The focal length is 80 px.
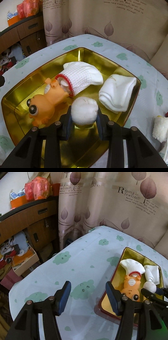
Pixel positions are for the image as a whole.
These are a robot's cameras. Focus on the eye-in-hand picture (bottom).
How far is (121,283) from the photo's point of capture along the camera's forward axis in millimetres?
200

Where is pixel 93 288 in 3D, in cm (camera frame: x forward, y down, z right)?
(18.7, 8.0, 2.4)

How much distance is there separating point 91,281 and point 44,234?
0.669m

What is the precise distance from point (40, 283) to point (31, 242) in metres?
0.597

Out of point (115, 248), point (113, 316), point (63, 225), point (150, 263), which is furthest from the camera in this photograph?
point (63, 225)

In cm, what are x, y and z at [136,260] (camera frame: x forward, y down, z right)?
(25.7, 1.5, 20.3)

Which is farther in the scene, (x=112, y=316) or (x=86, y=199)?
(x=86, y=199)

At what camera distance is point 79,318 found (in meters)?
0.129

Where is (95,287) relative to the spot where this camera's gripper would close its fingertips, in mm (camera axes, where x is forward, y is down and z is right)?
(61, 36, 22)

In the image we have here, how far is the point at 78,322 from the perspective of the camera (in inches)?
4.79

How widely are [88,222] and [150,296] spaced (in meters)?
0.550

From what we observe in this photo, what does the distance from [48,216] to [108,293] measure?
2.333 feet

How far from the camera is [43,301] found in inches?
2.62

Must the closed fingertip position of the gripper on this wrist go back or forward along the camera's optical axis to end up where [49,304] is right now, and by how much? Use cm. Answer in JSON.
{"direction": "back", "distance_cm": 6.6}

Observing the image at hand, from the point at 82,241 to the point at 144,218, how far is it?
375 mm

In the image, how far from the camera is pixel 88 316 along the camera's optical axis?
0.442ft

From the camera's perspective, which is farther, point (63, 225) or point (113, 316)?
point (63, 225)

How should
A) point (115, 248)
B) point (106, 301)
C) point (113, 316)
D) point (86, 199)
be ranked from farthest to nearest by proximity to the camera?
1. point (86, 199)
2. point (115, 248)
3. point (106, 301)
4. point (113, 316)

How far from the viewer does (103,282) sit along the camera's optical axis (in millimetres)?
202

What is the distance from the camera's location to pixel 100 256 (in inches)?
10.94

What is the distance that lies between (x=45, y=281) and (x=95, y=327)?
16.8cm

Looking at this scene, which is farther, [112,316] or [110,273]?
[110,273]

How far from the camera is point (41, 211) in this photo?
49.6 cm

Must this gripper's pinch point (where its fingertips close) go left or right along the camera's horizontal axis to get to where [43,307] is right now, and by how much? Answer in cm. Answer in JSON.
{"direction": "left", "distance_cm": 4.6}

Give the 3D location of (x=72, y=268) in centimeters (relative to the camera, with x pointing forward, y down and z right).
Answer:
(22.9, 3.7, -3.4)

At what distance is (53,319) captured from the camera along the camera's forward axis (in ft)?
0.145

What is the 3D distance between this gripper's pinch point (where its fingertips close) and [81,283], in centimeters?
7.3
